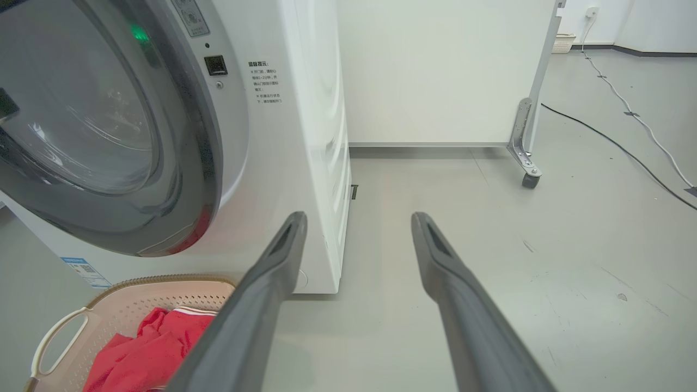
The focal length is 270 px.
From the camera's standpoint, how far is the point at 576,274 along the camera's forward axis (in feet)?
1.847

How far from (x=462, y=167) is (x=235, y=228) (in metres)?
0.782

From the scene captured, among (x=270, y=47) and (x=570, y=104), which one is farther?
(x=570, y=104)

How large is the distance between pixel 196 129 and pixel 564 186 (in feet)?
3.251

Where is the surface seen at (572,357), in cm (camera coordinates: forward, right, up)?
(43.6, 38.3, -27.7)

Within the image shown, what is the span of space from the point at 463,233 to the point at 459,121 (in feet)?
1.279

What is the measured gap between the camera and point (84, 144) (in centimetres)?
38.9

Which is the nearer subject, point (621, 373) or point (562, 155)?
point (621, 373)

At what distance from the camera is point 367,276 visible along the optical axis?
596 mm

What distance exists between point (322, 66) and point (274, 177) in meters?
0.185

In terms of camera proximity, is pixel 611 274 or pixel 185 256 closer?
pixel 185 256

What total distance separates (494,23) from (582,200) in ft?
1.809

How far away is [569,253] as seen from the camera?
60.9 cm

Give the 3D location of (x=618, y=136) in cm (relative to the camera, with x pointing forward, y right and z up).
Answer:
(102.8, 108.8, 23.1)

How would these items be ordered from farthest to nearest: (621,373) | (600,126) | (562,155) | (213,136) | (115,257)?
(600,126) > (562,155) > (115,257) > (621,373) > (213,136)

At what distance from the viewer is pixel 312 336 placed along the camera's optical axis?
1.628ft

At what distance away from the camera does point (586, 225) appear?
0.675 m

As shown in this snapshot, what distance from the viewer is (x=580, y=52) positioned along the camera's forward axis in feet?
6.964

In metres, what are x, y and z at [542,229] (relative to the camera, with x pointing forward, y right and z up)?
(0.677, 0.501, -0.090)

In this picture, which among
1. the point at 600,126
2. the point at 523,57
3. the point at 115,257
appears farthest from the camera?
the point at 600,126

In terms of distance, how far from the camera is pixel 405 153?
1.040 metres

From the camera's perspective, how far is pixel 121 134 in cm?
38.6

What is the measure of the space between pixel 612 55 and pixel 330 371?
3034 mm
